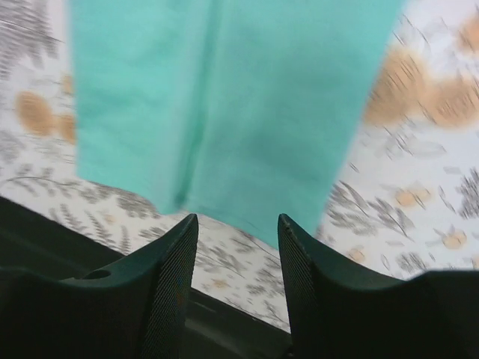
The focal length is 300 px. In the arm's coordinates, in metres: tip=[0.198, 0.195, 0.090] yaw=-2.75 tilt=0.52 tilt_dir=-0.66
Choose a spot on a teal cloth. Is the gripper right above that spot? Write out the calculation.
Teal cloth: pixel (220, 106)
Going straight down, the gripper lands at: (268, 164)
Offset right in the image ≈ -0.034 m
Offset up in the image ≈ 0.042 m
Image right, in the arm's axes = (cos(yaw), sin(yaw)) = (cos(-2.75), sin(-2.75)) = (-0.924, -0.382)
Image up, in the arm's axes = (-sin(yaw), cos(yaw)) = (0.382, -0.924)
Move = offset right × image right + offset up × image up = -0.034 × (-0.924, -0.382) + 0.042 × (0.382, -0.924) = (0.047, -0.026) m
Goal = tip + move = (0.198, 0.195) + (0.047, -0.026) = (0.245, 0.169) m
Distance to move = √(0.047² + (-0.026)²) = 0.054 m
Lined up (within 0.02 m)? 0.054 ≥ 0.02, so no
